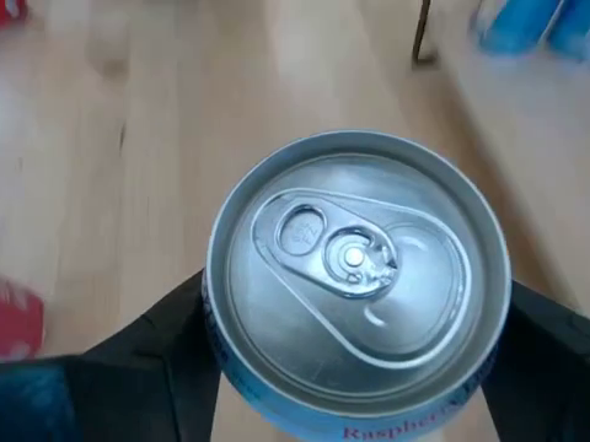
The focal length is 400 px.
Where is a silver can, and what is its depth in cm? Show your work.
Pixel: (358, 274)
Opposite edges: (204, 281), (508, 289)
Size in pixels = sqrt((508 - 204)^2 + (289 - 281)^2) = 304 px
True size: about 5.7 cm
Depth = focal length * true size / size in pixels = 400 * 5.7 / 304 = 7.5 cm
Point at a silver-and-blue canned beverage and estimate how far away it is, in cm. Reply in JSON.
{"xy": [511, 22], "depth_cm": 27.3}
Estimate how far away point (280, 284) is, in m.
0.077
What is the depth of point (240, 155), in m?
0.328
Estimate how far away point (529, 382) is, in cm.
7.6
